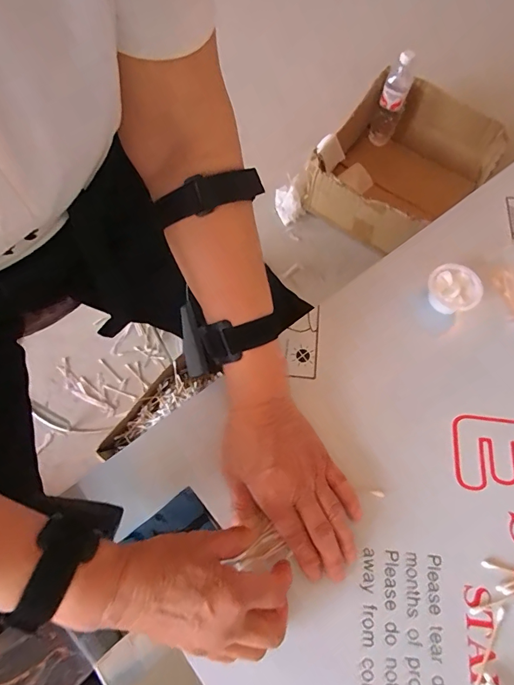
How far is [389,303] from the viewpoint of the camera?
0.443m

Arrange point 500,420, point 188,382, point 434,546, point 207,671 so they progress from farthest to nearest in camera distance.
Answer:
point 188,382
point 500,420
point 434,546
point 207,671

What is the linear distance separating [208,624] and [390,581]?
16.3 cm

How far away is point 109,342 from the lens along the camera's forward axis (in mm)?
895

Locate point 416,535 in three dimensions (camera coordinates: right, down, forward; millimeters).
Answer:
(140, 170, 356)

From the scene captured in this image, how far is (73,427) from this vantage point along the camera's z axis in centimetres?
81.2

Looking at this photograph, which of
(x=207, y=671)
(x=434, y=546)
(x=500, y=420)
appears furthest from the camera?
(x=500, y=420)

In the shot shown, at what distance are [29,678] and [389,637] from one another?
0.895 ft

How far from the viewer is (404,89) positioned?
1.002 metres

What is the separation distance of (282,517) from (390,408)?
15.1 centimetres

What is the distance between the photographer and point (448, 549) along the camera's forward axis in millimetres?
352

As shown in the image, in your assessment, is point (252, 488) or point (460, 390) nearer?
point (252, 488)

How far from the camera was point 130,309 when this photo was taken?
1.543 ft

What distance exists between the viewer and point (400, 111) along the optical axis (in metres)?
1.053

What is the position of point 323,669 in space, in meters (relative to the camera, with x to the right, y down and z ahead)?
(0.052, 0.256, 0.319)

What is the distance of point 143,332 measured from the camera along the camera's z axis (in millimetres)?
904

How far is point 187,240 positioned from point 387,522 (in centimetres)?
29.5

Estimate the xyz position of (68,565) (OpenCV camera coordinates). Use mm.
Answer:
(-131, 155, 288)

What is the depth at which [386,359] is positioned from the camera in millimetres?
418

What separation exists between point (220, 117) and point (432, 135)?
42.11 inches

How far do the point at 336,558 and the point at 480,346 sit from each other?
0.254 meters

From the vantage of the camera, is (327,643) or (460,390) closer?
(327,643)

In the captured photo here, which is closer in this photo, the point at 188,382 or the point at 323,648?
the point at 323,648
